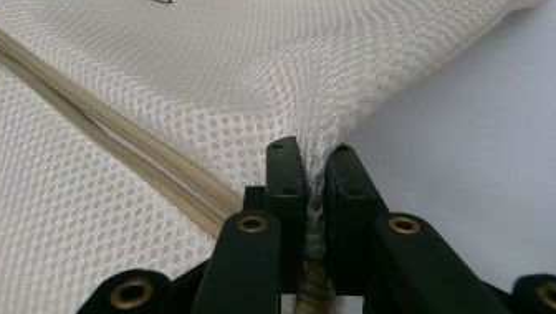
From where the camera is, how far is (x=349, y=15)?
0.19 m

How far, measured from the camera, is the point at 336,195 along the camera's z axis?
0.263 ft

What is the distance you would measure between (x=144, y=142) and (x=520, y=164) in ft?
0.56

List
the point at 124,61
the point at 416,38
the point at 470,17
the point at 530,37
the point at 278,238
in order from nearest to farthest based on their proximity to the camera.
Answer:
the point at 278,238 < the point at 416,38 < the point at 470,17 < the point at 124,61 < the point at 530,37

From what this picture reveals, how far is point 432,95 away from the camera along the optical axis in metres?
0.20

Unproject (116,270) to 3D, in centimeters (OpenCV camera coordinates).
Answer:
(-5.2, 3.7, 11.5)

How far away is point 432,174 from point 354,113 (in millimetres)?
93

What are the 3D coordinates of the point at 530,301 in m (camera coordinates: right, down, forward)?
(0.039, 0.022, 0.056)

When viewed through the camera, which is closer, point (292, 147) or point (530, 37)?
point (292, 147)

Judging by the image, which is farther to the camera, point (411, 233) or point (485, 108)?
point (485, 108)

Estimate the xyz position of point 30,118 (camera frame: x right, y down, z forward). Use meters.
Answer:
(-0.115, -0.018, 0.165)

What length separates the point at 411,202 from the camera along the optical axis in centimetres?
17.1

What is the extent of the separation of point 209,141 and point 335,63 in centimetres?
5.0

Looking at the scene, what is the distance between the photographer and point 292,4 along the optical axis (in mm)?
216

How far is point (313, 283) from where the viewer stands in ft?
0.29

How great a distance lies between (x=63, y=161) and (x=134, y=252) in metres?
0.06

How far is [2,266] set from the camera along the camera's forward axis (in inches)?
5.23

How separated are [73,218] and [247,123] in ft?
0.24

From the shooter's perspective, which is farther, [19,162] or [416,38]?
[19,162]

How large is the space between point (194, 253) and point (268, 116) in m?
0.05

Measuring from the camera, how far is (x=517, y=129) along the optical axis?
0.18 m

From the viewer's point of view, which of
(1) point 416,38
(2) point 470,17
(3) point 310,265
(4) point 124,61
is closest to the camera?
(3) point 310,265

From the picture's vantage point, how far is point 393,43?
118mm
